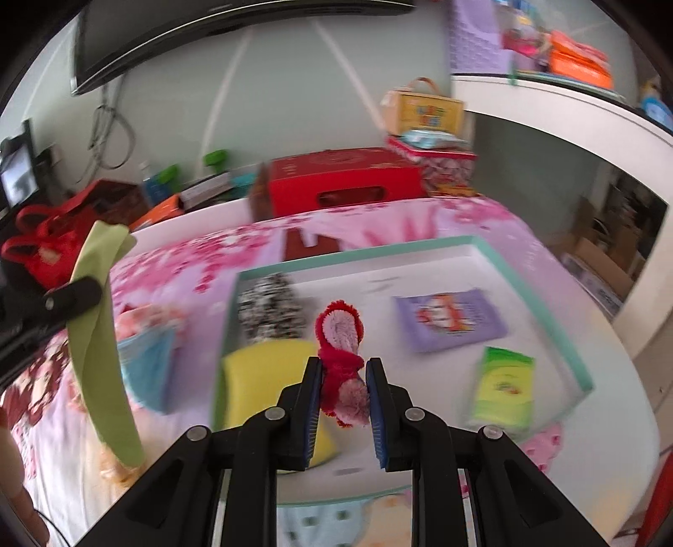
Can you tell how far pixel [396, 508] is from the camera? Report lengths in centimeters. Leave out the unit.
12.3

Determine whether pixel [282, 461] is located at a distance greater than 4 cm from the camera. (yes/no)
yes

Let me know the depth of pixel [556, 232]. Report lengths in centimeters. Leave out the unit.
104.6

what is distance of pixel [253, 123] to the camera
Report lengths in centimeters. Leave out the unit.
56.8

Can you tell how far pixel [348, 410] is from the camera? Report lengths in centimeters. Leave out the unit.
10.4

